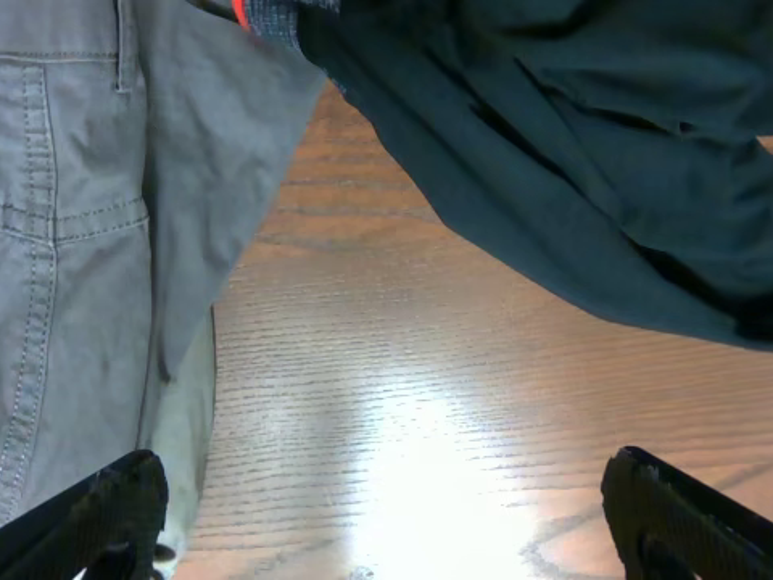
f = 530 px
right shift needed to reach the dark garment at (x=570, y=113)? Yes.
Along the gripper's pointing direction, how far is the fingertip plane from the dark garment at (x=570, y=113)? 22.8 cm.
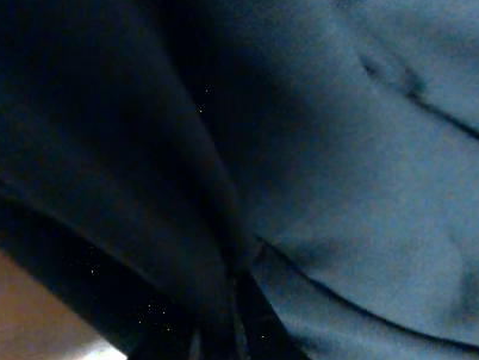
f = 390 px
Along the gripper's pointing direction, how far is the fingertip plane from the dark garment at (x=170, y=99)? 0.7 cm.
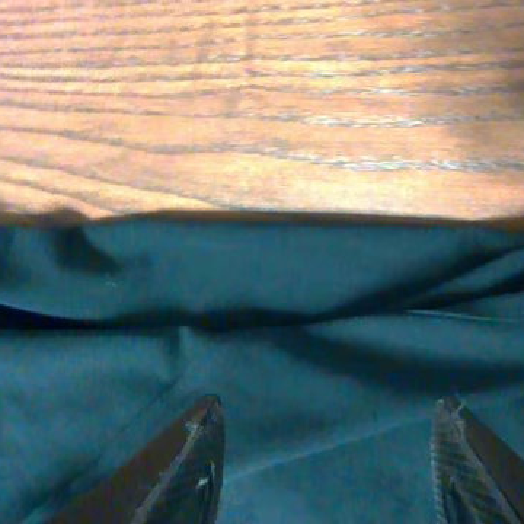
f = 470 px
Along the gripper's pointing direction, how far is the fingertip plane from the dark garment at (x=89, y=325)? 13.4 cm.
